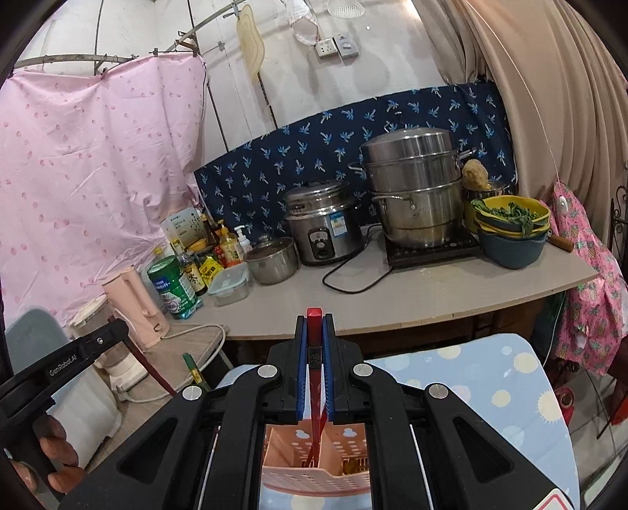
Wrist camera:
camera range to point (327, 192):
73.1 centimeters
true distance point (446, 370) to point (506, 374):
11.8 centimeters
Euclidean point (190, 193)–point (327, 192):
75.1 centimeters
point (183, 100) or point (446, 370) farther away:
point (183, 100)
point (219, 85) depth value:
92.1 centimeters
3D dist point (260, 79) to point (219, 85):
23.4 centimeters
